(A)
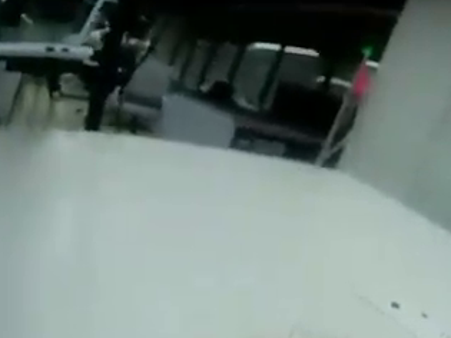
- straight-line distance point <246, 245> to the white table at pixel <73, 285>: 0.168 m
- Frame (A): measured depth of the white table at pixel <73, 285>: 0.165 m
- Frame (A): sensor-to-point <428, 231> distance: 0.598 m
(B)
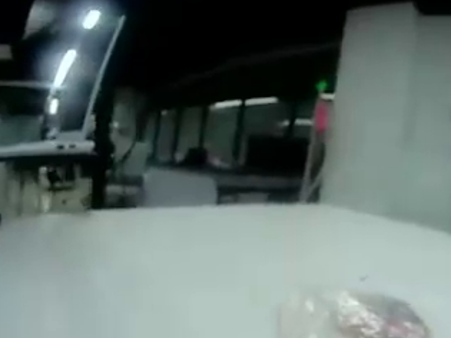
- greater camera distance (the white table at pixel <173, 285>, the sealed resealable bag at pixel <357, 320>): the white table
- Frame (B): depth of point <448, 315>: 0.233 m
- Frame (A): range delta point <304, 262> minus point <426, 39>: -1.971 m
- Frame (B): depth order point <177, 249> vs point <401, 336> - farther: point <177, 249>
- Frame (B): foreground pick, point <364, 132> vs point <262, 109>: point <364, 132>
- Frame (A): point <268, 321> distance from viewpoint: 0.183 m
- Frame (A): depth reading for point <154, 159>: 0.462 m
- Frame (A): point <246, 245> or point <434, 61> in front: point <246, 245>
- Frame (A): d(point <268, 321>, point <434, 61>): 2.909 m
